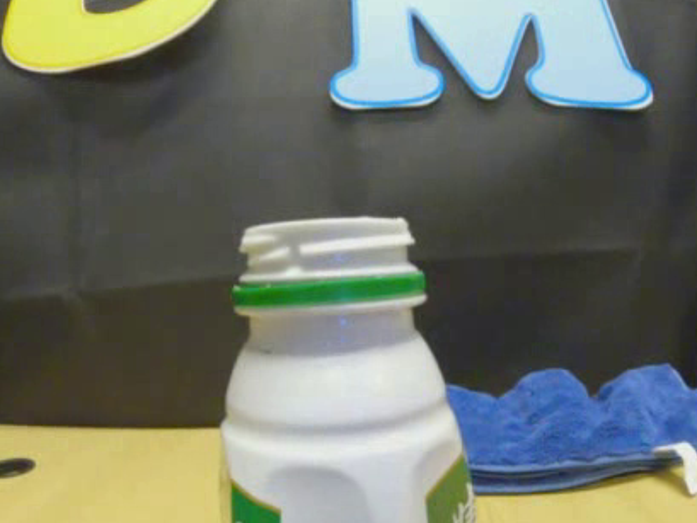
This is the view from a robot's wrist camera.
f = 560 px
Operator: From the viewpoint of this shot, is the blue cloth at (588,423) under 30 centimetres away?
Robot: nope
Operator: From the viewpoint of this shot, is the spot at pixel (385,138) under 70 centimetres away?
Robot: yep
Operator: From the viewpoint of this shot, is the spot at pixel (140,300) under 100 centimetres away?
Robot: yep
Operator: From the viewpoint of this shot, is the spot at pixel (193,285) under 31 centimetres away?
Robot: nope
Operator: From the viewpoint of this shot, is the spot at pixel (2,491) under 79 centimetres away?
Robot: yep
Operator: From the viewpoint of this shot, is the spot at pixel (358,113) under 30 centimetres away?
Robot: nope
